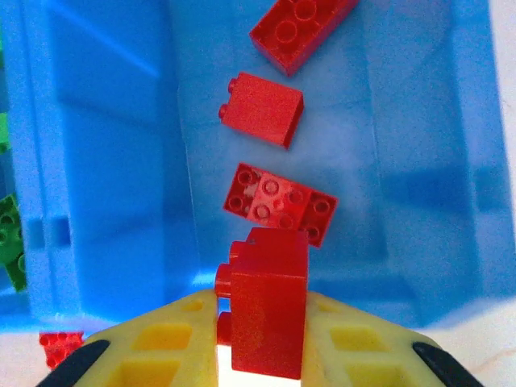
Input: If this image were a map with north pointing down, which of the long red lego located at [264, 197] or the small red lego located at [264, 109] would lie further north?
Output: the long red lego
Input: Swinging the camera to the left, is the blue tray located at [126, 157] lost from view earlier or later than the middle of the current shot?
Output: later
